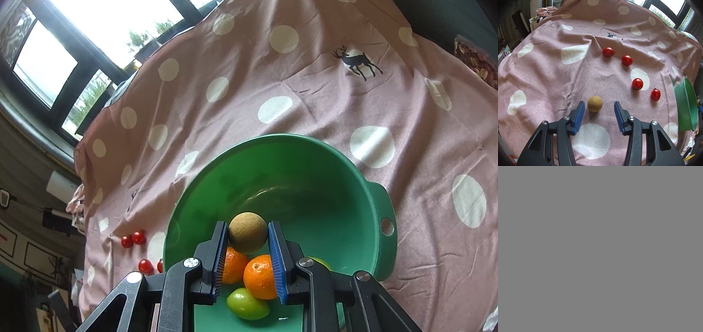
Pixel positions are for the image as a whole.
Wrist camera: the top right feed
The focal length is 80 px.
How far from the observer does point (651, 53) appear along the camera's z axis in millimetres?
279

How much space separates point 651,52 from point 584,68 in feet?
1.050

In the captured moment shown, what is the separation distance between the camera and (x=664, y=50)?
1.068ft

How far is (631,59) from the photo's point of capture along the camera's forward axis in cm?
18.7

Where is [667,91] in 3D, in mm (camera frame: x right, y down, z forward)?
(202, 23, 173)

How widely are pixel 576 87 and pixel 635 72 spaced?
159mm

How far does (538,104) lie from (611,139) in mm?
142

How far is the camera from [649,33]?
1.035 ft

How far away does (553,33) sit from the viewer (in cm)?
20.5

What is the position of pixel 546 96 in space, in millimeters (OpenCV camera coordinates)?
(-101, 24, 120)

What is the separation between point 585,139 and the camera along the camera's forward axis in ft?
0.341

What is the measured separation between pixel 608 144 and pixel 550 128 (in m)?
0.098

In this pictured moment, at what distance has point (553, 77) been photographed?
135mm

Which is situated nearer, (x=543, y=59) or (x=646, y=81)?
(x=543, y=59)

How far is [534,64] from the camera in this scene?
0.446 ft

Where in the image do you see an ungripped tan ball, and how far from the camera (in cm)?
(595, 103), 11.6 cm

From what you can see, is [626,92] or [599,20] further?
[599,20]

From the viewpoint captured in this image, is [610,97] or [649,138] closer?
[649,138]
